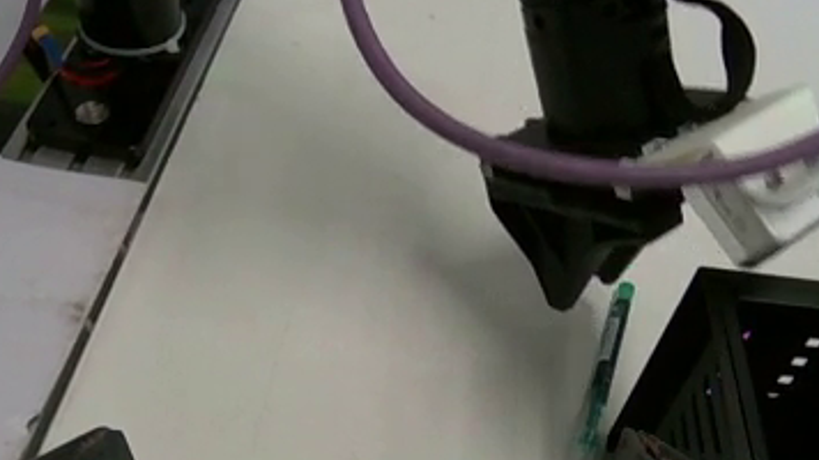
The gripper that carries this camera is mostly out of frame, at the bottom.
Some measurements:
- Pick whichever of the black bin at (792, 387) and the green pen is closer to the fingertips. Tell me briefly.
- The black bin.
